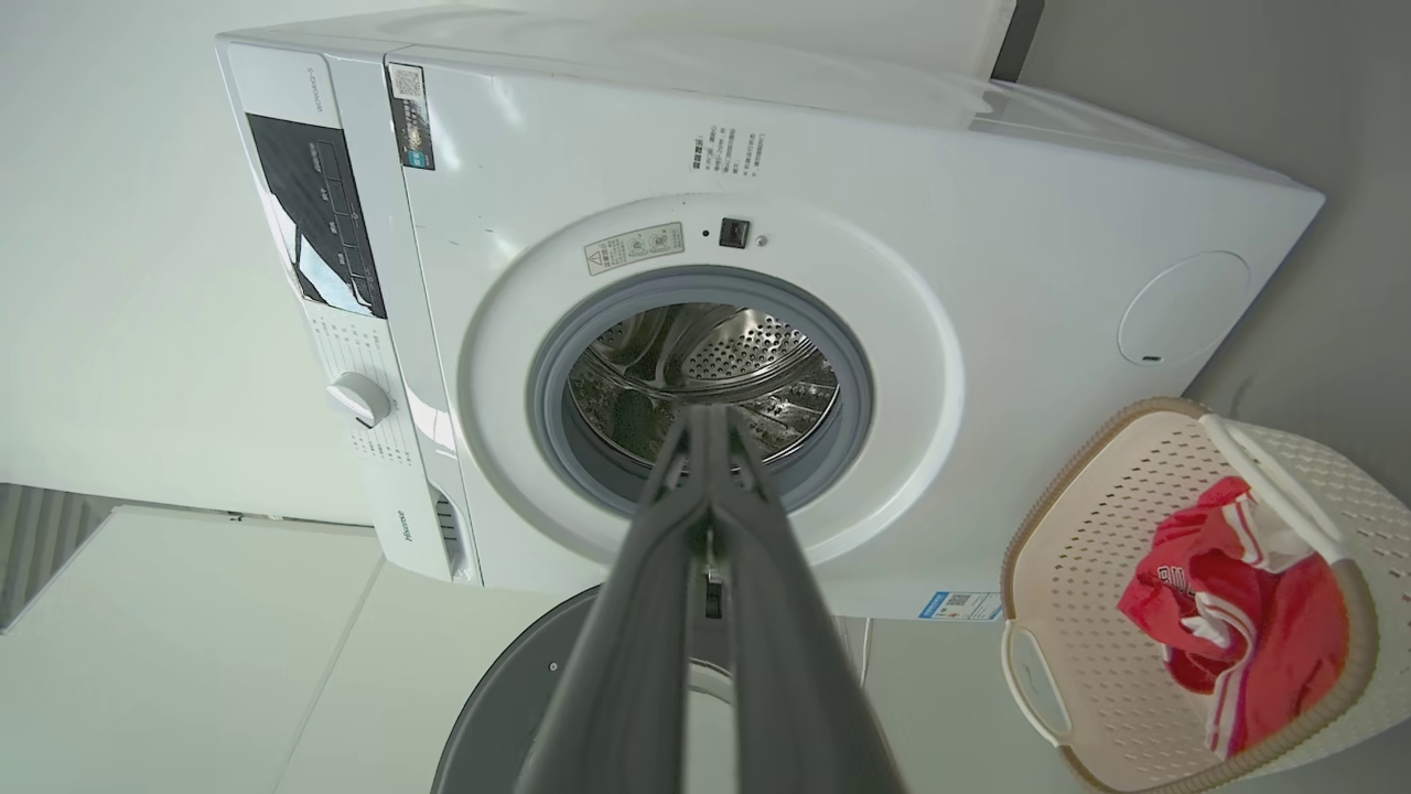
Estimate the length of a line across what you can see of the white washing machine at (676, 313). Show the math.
Physical size ~ 82.3 cm
Edges: (292, 284), (1208, 355)
Size in the image = sqrt((1208 - 292)**2 + (355 - 284)**2) = 919 px
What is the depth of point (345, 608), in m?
1.150
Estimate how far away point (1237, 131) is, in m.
0.495
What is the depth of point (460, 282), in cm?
43.8
